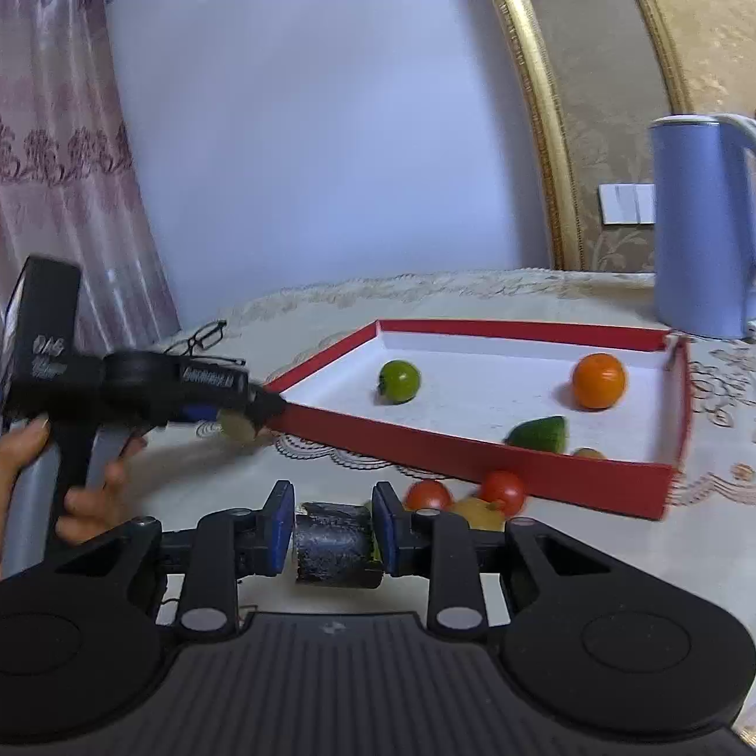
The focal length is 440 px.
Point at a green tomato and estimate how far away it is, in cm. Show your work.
Position in the image: (400, 379)
Endpoints: (399, 360), (399, 403)
Span in the image = 403 - 360 = 43 px
True span ≈ 3.5 cm
Distance = focal length * true span / span in the image = 440 * 3.5 / 43 = 35.8 cm
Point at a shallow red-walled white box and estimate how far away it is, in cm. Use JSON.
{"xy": [490, 376], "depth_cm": 36.3}
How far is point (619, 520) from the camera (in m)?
0.18
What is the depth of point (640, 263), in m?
0.77
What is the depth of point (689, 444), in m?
0.21
